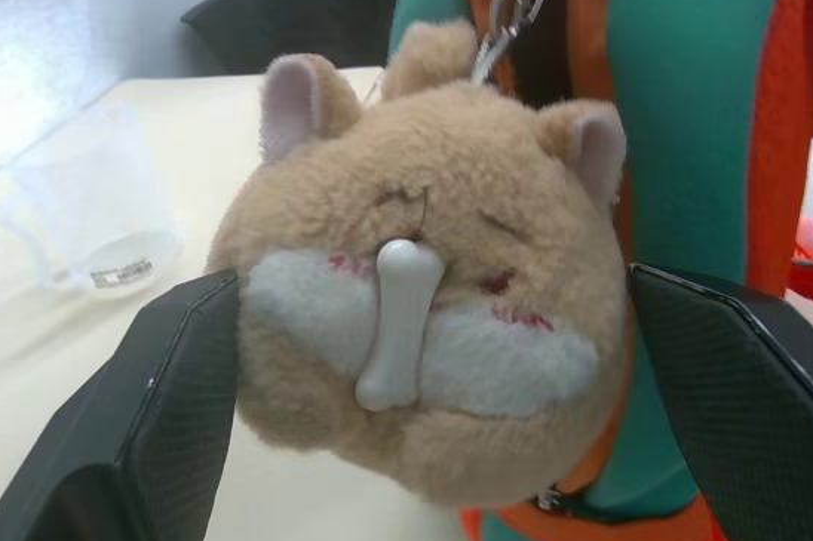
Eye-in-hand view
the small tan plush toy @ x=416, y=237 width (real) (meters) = 0.067
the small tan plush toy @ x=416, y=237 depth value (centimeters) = 8.8
